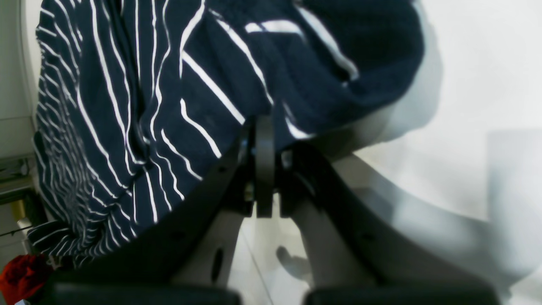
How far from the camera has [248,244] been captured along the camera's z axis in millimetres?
150

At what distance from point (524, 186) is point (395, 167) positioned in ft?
0.115

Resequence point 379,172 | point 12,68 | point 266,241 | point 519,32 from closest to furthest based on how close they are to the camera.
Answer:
point 519,32, point 379,172, point 266,241, point 12,68

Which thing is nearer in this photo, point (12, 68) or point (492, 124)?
point (492, 124)

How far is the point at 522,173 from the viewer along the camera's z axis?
6.7cm

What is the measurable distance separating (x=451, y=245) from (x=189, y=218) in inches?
3.57

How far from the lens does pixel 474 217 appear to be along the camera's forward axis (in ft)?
0.252

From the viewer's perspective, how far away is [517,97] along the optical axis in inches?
2.53

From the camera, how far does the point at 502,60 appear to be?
2.55 inches

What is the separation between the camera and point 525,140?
65 millimetres

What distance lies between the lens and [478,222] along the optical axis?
0.251ft

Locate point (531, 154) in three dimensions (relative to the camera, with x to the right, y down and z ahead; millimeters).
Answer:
(74, 0, 65)

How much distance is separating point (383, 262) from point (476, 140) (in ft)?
0.170

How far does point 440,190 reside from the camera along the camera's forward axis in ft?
0.267

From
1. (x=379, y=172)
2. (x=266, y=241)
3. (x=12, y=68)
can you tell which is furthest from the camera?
(x=12, y=68)

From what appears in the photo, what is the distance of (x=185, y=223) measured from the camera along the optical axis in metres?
0.062

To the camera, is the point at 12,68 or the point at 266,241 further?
the point at 12,68

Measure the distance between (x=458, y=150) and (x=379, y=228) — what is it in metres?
0.041

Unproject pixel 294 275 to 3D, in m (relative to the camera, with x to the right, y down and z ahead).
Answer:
(0.013, 0.070, 0.131)

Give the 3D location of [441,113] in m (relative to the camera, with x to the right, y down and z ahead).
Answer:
(0.056, -0.013, 0.076)

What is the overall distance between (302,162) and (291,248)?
65 mm

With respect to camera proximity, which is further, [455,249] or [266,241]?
[266,241]
